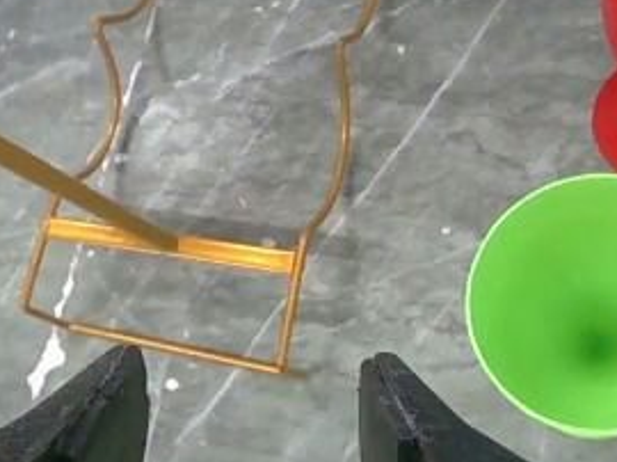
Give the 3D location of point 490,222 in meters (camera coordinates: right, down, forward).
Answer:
(0.094, -0.004, 0.469)

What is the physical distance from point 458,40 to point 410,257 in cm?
12.5

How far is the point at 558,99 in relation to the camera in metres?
0.476

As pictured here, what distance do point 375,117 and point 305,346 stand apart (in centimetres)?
13.2

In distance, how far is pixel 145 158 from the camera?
0.538 meters

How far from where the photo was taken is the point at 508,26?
1.619 feet

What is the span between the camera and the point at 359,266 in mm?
483

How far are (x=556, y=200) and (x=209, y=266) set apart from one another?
248mm

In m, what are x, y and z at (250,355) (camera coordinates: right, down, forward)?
(-0.032, 0.068, 0.488)

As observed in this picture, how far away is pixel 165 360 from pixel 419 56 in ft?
0.724

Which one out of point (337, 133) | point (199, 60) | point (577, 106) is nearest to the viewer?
point (577, 106)

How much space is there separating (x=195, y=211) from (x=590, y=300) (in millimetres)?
240

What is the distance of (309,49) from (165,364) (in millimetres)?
199

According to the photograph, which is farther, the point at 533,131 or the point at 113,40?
the point at 113,40

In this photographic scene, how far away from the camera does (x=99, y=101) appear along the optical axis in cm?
55.8

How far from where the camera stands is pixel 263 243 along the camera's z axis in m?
0.502

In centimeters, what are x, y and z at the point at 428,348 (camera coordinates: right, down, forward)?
(6.1, 6.0, 46.1)

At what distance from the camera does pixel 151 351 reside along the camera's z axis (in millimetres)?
505

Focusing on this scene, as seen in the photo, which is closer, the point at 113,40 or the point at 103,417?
the point at 103,417

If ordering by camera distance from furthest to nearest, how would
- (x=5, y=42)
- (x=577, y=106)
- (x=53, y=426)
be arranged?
(x=5, y=42) > (x=577, y=106) > (x=53, y=426)

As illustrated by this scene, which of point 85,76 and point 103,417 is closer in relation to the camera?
point 103,417

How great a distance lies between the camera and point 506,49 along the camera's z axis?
19.30 inches

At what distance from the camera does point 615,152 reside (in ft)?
1.495
